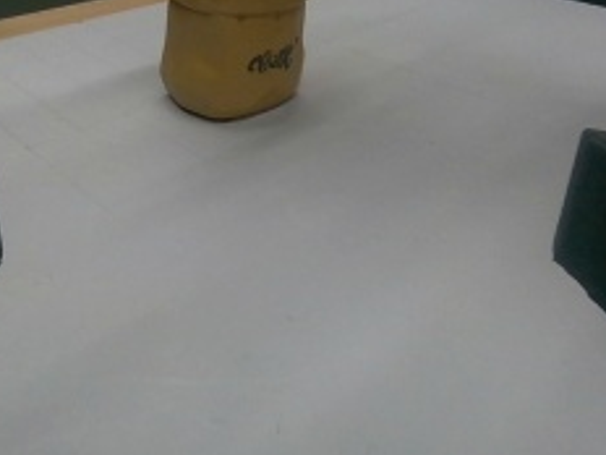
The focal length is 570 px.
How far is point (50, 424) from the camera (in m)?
0.163
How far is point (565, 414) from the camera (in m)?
0.173
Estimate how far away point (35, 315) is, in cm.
19.6
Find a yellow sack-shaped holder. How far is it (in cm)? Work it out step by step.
Position in the image: (233, 50)
Edges: (168, 31), (301, 41)
Size in pixels = sqrt((301 - 168)^2 + (41 - 31)^2) = 133 px
True size ≈ 7.4 cm
Distance = focal length * true size / size in pixels = 570 * 7.4 / 133 = 31.7 cm
